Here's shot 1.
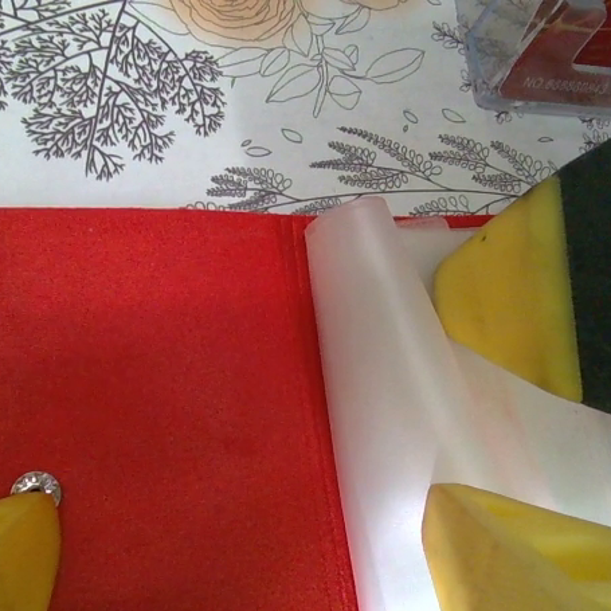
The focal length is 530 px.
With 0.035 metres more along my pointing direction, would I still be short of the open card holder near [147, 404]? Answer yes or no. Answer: No
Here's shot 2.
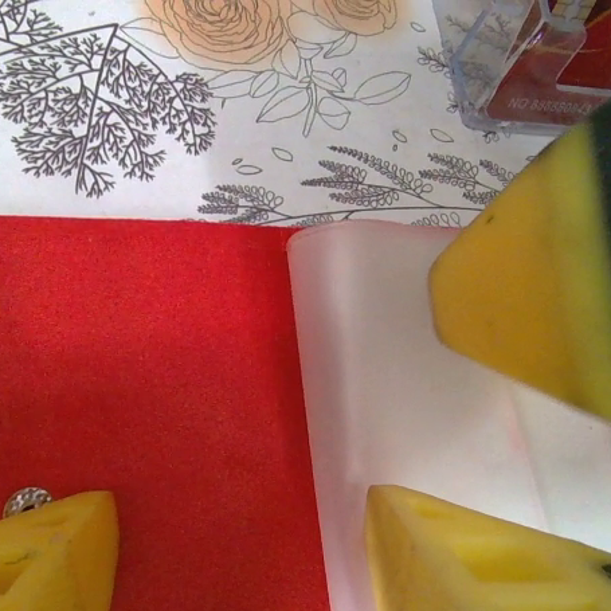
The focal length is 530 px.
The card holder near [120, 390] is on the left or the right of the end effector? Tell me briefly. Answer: Left!
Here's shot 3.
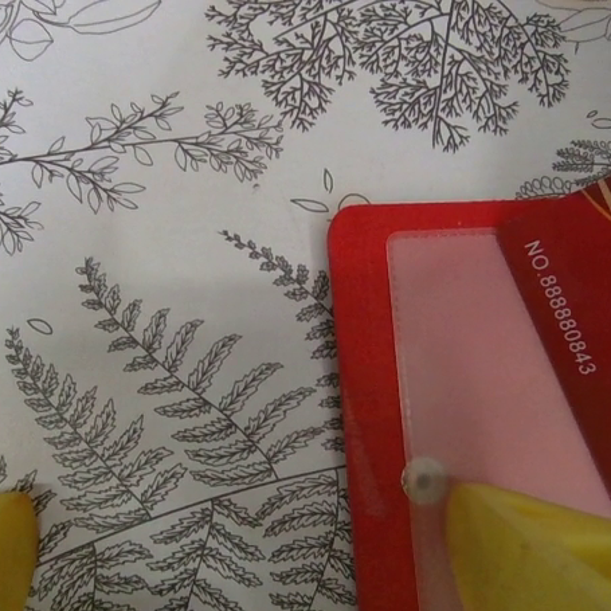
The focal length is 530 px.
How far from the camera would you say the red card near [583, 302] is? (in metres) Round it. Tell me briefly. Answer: About 0.09 metres.
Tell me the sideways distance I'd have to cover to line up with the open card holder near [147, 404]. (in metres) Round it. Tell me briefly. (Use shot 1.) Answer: Something like 0.02 metres left.
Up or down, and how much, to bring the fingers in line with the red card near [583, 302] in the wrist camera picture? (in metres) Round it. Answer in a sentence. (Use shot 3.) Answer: You need 0.03 metres up.
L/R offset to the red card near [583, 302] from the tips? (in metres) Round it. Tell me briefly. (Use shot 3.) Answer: 0.06 metres right, approximately.
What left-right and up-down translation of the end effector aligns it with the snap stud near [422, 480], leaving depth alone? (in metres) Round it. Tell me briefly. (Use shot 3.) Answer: Just 0.03 metres right and 0.00 metres up.
